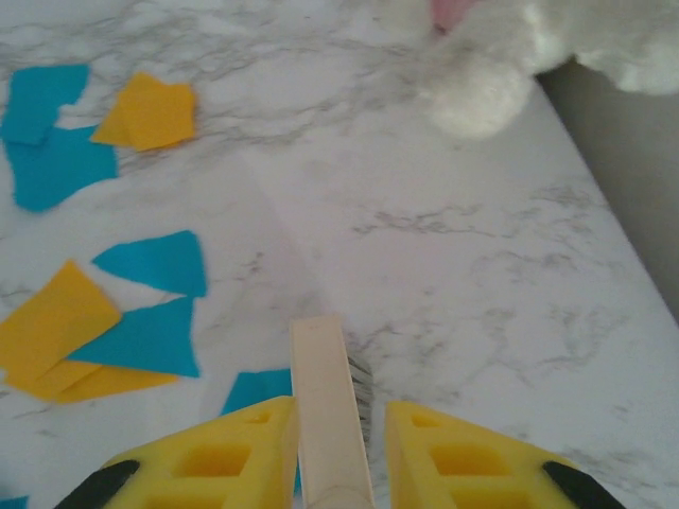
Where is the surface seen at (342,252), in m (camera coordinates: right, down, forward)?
(0.002, -0.003, 0.273)

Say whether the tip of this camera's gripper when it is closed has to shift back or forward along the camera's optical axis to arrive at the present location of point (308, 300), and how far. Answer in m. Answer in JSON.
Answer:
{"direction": "forward", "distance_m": 0.165}

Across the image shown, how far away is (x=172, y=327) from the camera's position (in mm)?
239

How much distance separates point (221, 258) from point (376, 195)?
11.4cm

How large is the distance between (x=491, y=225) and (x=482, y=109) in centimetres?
8.6

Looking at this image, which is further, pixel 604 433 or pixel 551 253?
pixel 551 253

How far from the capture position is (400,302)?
0.266 metres

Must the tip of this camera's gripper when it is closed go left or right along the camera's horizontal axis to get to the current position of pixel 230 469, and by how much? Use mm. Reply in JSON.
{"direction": "left", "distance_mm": 19}

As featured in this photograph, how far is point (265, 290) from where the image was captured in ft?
0.842

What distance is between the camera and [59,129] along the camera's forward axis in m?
0.277

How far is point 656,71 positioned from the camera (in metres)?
0.241

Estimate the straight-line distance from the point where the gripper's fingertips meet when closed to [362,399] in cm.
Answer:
15.5

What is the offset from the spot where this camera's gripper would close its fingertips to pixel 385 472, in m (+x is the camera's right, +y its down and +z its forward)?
(0.025, 0.082, 0.134)

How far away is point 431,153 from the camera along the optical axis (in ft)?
1.032

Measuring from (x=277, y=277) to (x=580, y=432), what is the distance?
0.208m

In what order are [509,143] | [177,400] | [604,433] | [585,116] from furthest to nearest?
1. [585,116]
2. [509,143]
3. [604,433]
4. [177,400]

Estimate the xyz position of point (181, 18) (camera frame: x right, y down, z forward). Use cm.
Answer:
(-12.5, -19.1, 32.9)

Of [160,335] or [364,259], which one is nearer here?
[160,335]

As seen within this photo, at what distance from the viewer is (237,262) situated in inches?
10.26

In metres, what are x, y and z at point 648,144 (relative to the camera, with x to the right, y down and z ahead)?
(0.235, -0.086, 0.313)

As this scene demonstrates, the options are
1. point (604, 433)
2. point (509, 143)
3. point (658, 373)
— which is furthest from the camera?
point (509, 143)

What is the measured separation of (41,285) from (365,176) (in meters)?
0.213

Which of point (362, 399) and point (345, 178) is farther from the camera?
point (345, 178)

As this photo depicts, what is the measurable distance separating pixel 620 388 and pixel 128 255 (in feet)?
1.050

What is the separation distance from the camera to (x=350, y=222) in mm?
283

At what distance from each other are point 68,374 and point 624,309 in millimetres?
351

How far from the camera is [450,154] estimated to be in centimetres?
31.7
